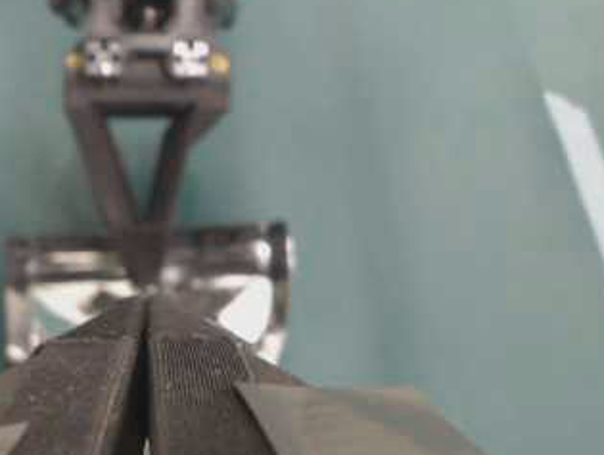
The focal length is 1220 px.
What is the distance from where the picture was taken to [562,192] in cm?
54.1

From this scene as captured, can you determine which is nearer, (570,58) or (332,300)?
(332,300)

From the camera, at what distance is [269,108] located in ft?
1.880

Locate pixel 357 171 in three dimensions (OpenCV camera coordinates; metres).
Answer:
(0.024, -0.024, 0.544)

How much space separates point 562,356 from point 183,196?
0.171m

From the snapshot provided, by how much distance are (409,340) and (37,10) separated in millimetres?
276

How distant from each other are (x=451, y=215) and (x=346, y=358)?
9.3 cm

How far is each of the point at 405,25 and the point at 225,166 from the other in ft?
0.455

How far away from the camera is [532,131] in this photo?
0.570 meters

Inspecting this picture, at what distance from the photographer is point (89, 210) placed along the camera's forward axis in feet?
1.699

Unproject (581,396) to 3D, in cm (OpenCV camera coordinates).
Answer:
(10.3, 6.3, 46.2)

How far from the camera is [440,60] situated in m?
0.605

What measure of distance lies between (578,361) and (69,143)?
240 millimetres

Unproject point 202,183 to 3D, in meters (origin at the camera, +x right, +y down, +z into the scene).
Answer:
(-0.043, -0.019, 0.534)

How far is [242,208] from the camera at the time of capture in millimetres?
524

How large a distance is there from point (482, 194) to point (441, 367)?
0.100 m

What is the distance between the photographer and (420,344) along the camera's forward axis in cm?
47.5

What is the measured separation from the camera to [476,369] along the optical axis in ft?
1.535

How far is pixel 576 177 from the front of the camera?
21.62 inches
